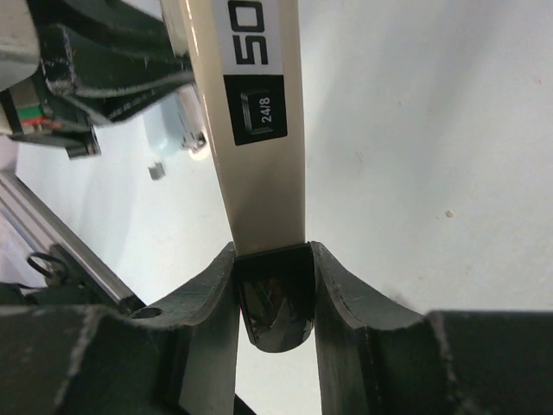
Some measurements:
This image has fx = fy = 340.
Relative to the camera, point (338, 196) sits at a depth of 252 millimeters.
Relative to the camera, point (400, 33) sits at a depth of 217 millimeters.
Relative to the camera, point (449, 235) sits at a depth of 213 millimeters.
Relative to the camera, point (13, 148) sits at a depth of 549 millimeters.
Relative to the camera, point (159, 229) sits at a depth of 366 millimeters.
